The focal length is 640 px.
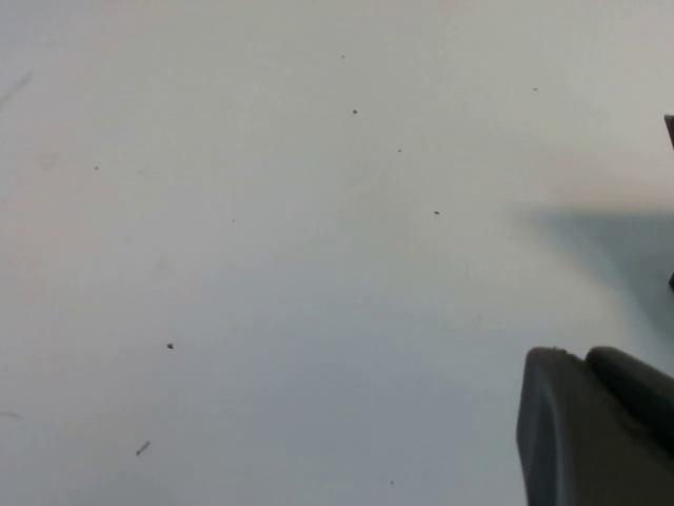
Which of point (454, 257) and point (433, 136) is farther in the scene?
point (433, 136)

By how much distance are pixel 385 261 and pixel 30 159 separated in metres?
0.209

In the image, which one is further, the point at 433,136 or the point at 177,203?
the point at 433,136

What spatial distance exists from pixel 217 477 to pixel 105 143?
9.08 inches

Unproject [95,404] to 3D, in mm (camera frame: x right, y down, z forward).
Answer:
(-91, 52, 246)

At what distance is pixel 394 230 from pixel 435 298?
5.3 centimetres

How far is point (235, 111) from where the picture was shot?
420mm

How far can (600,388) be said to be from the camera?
9.2 centimetres

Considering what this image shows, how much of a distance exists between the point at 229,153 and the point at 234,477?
8.35 inches

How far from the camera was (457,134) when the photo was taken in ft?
1.379

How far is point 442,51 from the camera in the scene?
0.515m

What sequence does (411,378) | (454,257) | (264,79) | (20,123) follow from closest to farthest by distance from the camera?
(411,378), (454,257), (20,123), (264,79)

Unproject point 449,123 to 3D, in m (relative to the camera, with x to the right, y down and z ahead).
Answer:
(0.078, -0.096, 0.429)

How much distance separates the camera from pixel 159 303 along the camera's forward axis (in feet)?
0.945

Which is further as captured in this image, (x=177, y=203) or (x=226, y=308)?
(x=177, y=203)

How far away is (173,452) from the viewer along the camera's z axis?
23.3cm

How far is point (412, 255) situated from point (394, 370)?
0.076 metres

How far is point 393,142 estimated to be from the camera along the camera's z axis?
40.6cm

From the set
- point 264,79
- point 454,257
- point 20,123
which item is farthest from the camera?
point 264,79

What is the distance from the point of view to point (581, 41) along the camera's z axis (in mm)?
550

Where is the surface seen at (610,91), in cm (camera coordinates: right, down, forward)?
(20.8, -13.2, 48.4)

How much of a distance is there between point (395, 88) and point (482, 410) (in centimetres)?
27.7

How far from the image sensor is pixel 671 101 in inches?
18.85
